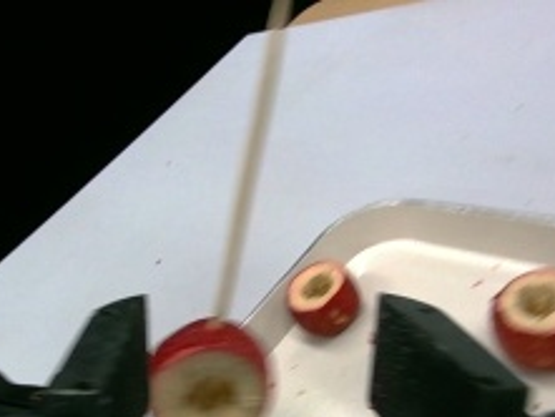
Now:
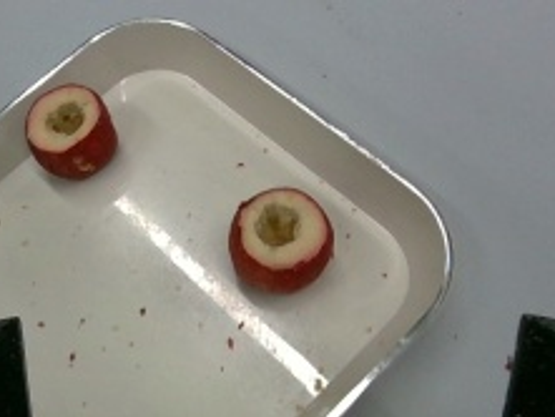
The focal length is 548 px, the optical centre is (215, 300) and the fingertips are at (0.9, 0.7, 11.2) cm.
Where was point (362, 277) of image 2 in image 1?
out of view
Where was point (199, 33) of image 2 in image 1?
[409, 202]
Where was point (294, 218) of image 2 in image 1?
[552, 293]
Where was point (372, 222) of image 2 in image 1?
out of view
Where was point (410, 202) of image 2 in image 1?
out of view
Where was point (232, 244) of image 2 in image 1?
[495, 330]
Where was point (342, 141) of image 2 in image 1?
out of view
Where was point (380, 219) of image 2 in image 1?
out of view
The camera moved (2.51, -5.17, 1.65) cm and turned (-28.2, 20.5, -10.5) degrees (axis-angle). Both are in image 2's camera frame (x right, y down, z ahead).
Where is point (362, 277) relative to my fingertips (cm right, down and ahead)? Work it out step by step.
In image 1: out of view, so can't triangulate
Estimated depth: about 16.8 cm
Right of the camera = (x - centre x) * depth / focal length = (362 - 215) * 16.8 / 548 = 4.5 cm
Down from the camera = (y - centre y) * depth / focal length = (277 - 300) * 16.8 / 548 = -0.7 cm
Offset = (right, down, depth) - fingertips = (4.5, -0.7, 16.8) - (0.9, 0.7, 11.2) = (3.6, -1.4, 5.6) cm
If I closed now, would that point be between the fingertips? no
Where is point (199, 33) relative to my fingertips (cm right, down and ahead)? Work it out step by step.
In image 1: (409, 202)
Lens distortion: small
Corrected for the turn = (409, 202) rotated by (28.2, -20.5, 10.5) degrees = (266, -84)
Shift in y = -84 - 33 = -117 px
Pixels from centre = -84 - 300 = -384 px
Depth = (focal length * move down - pixels from centre * move ahead) / shift = (548 * (-5.17) - (-384) * 1.65) / (-117) = (-2833.16 - (-633.6)) / (-117) = -2199.56 / (-117) = 18.8 cm
Right of the camera = (x - centre x) * depth / focal length = (199 - 215) * 18.8 / 548 = -0.5 cm
Down from the camera = (y - centre y) * depth / focal length = (33 - 300) * 18.8 / 548 = -9.2 cm
Offset = (right, down, depth) - fingertips = (-0.5, -9.2, 18.8) - (0.9, 0.7, 11.2) = (-1.4, -9.9, 7.6) cm
If I closed now, would that point be between the fingertips? no
